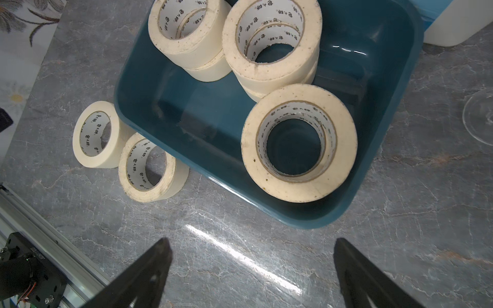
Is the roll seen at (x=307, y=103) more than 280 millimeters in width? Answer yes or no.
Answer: no
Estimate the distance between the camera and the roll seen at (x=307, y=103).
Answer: roughly 180 millimeters
